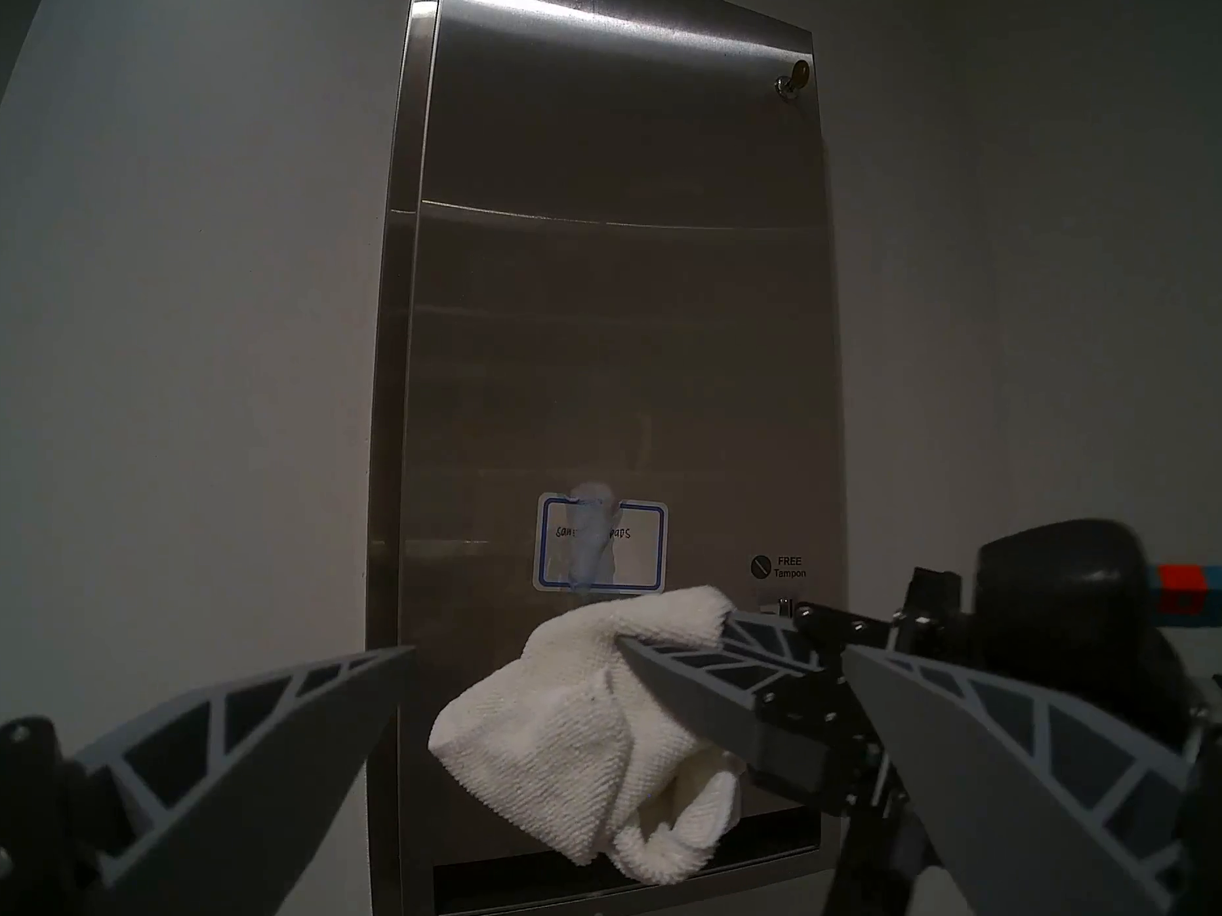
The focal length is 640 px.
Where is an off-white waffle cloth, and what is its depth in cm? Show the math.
Location: (574, 737)
Edges: (577, 608), (592, 860)
Size in pixels = √((592 - 577)² + (860 - 608)²) = 252 px
Actual size ≈ 9.0 cm
Depth = focal length · actual size / size in pixels = 640 · 9.0 / 252 = 22.9 cm
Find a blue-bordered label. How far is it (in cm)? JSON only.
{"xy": [643, 551], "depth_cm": 40.8}
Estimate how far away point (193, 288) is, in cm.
38.0
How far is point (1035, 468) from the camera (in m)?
0.602
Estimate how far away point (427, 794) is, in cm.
35.0
